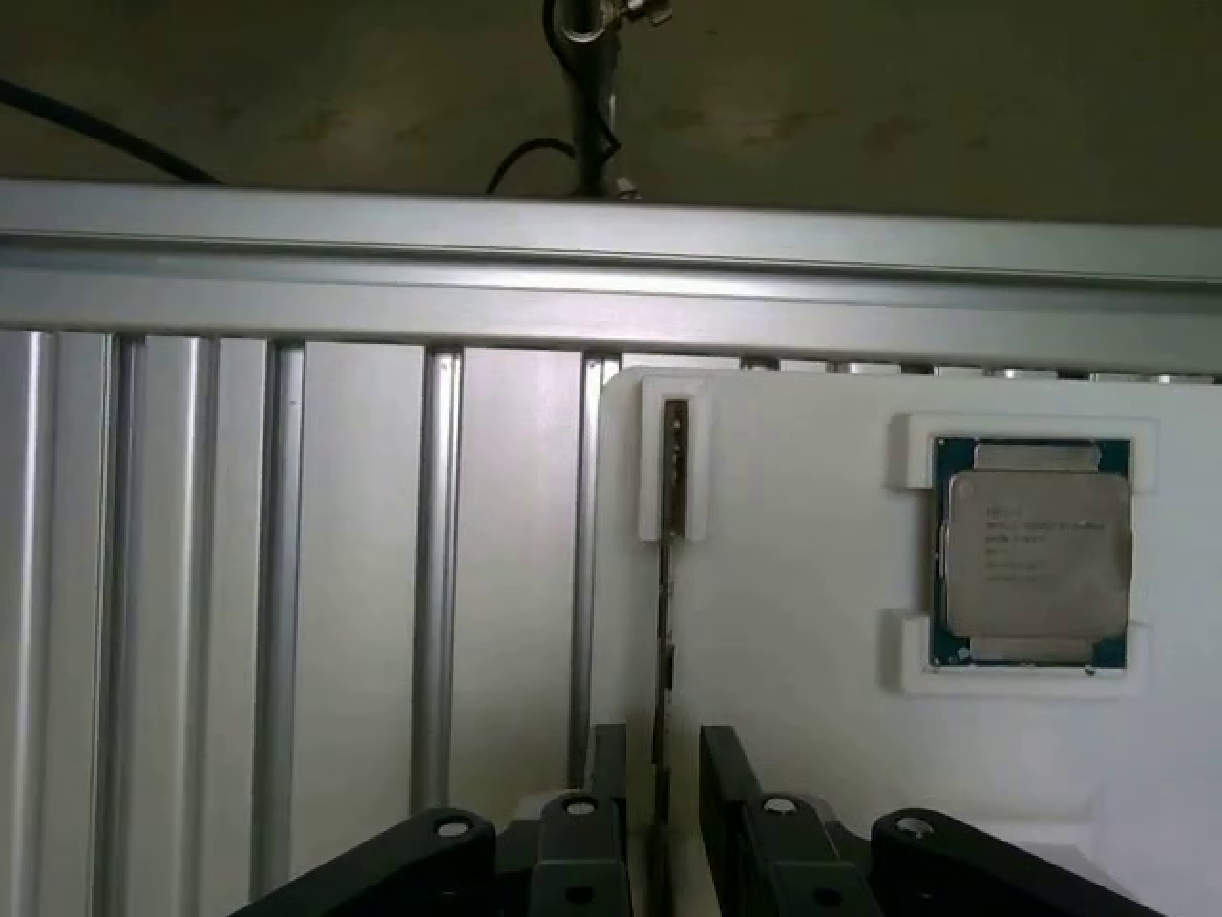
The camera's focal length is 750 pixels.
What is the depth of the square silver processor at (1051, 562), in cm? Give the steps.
Actual size ≈ 4.2 cm
Edge pixels: (944, 562), (1131, 562)
Size in the image = 1131 - 944 = 187 px
Distance = focal length · actual size / size in the image = 750 · 4.2 / 187 = 16.8 cm
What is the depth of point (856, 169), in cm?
104.6
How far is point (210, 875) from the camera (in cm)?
18.6
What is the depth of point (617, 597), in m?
0.18
